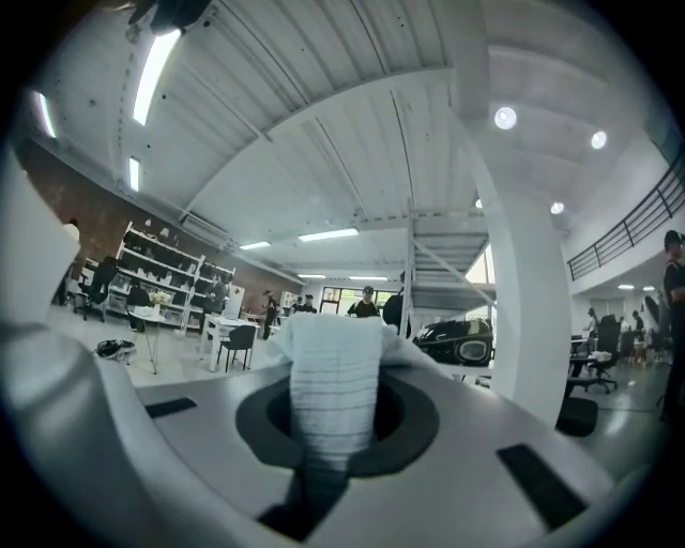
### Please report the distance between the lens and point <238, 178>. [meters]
The depth is 2.054 m.

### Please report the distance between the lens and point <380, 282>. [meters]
The depth is 4.965 m.

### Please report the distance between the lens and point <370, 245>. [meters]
The depth is 3.720 m.

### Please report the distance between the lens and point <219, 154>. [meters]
The depth is 1.577 m.

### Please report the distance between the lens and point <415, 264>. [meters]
The depth is 1.643 m.

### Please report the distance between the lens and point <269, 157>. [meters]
The depth is 1.717 m.

